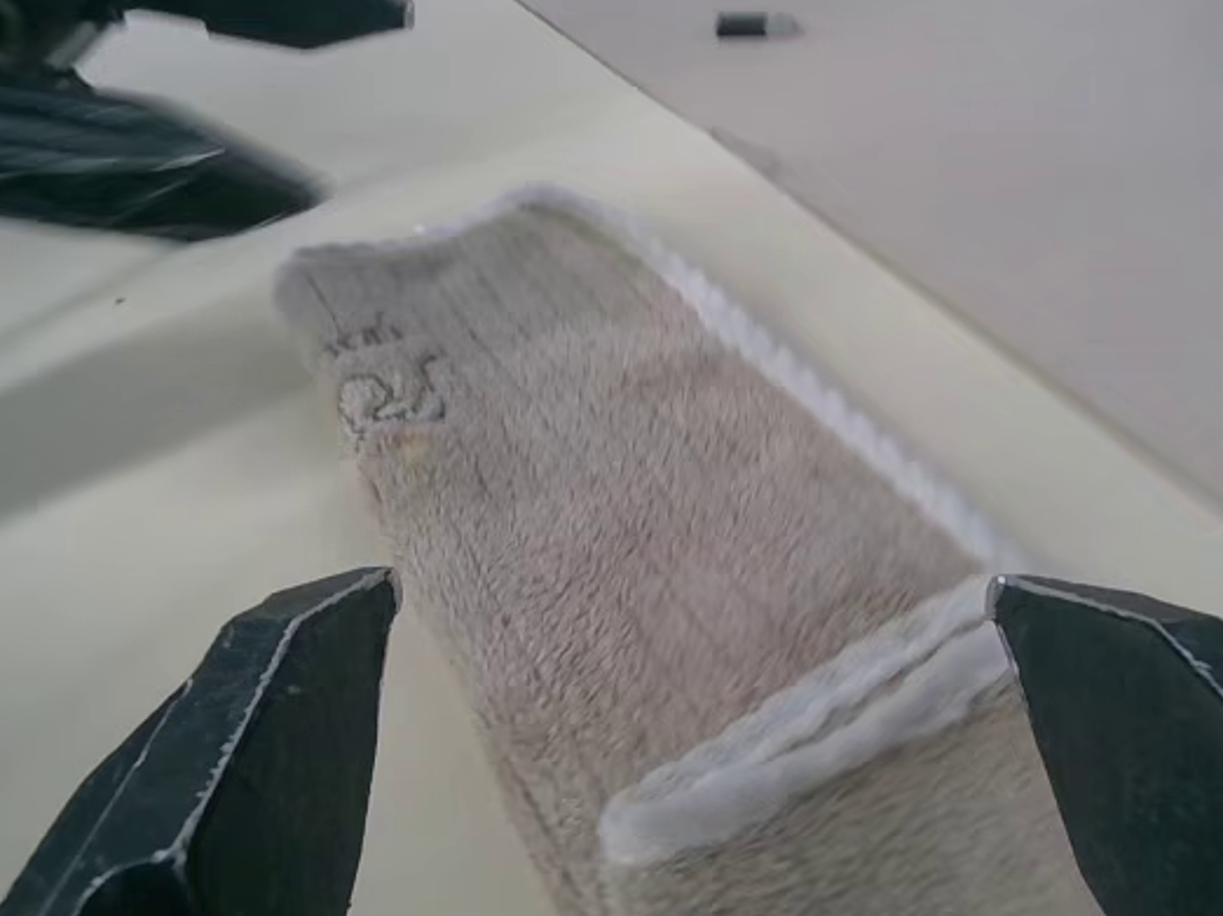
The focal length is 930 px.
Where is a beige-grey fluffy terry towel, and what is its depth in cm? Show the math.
Pixel: (697, 591)
Endpoints: (488, 746), (988, 526)
Apparent size = sqrt((988 - 488)^2 + (746 - 526)^2) = 546 px
Actual size ≈ 10.9 cm
Depth = focal length * actual size / apparent size = 930 * 10.9 / 546 = 18.6 cm
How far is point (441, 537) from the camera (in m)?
0.195
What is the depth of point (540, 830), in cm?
15.1
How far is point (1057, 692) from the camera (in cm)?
9.0
